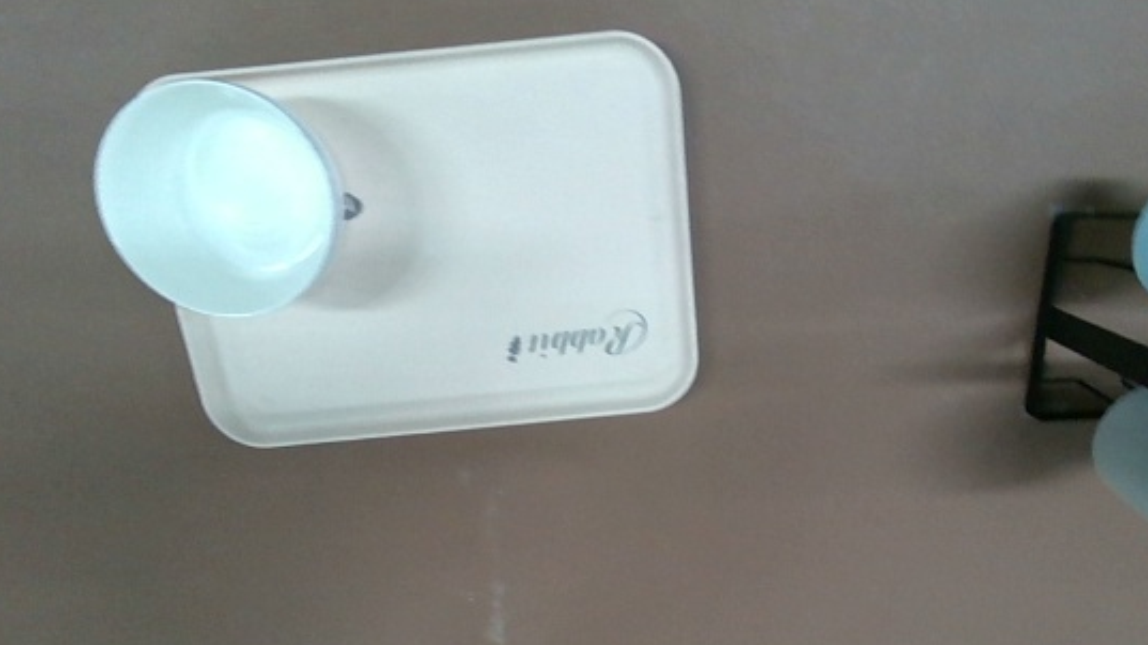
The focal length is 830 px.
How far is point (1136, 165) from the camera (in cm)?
48.9
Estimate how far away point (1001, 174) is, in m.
0.488
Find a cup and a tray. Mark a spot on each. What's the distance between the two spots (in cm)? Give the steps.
Cup: pixel (216, 199), depth ≈ 46.5 cm
Tray: pixel (516, 199), depth ≈ 48.4 cm
Gap in the image plane ≈ 16.7 cm
Depth gap = 48.4 - 46.5 = 1.9 cm
Total distance = sqrt(gap in the image plane^2 + depth gap^2) = sqrt(16.7^2 + 1.9^2) = 16.8 cm
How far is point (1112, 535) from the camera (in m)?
0.571
